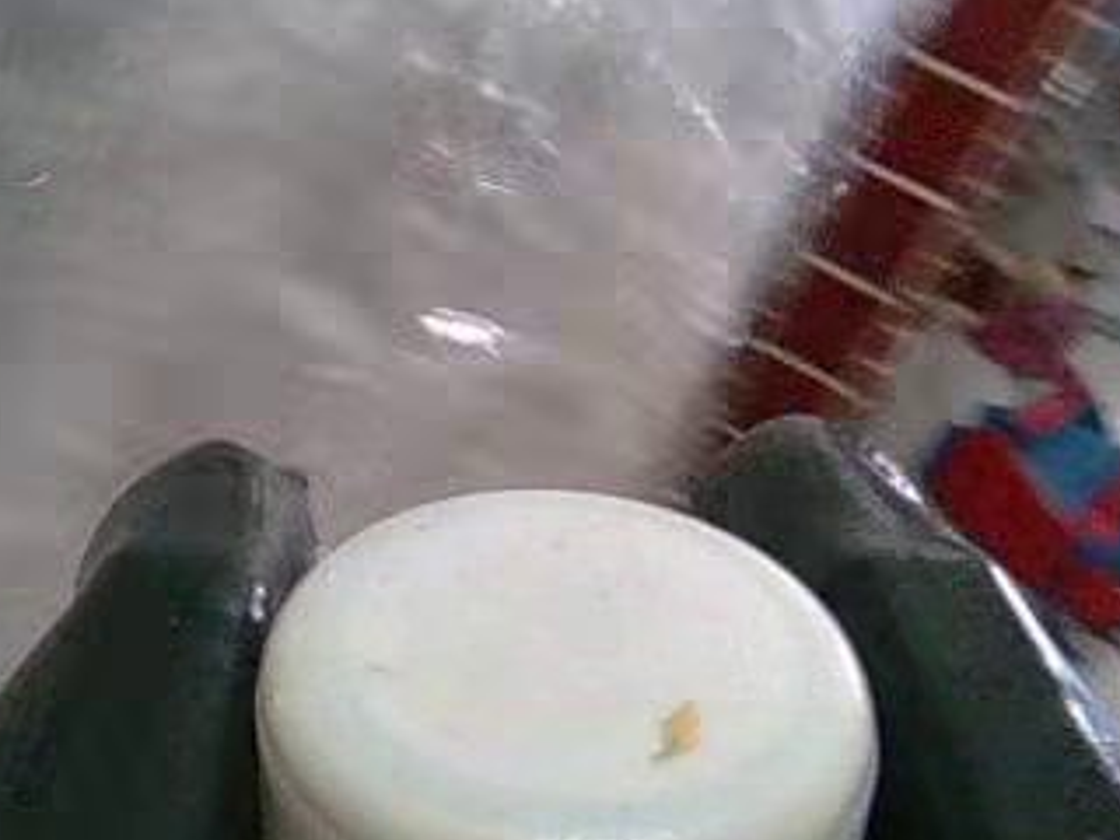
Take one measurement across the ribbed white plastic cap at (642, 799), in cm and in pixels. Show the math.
Physical span ≈ 2.5 cm
Edge pixels: (267, 799), (866, 799)
Span in the image = 866 - 267 = 599 px
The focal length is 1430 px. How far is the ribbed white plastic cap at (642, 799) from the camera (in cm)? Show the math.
Distance from the camera = focal length · physical span / span in the image = 1430 · 2.5 / 599 = 6.0 cm
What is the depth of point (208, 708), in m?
0.065
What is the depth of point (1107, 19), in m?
0.526
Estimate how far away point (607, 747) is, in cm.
6.1
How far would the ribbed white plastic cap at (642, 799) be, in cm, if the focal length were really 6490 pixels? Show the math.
Distance from the camera = focal length · physical span / span in the image = 6490 · 2.5 / 599 = 27.1 cm
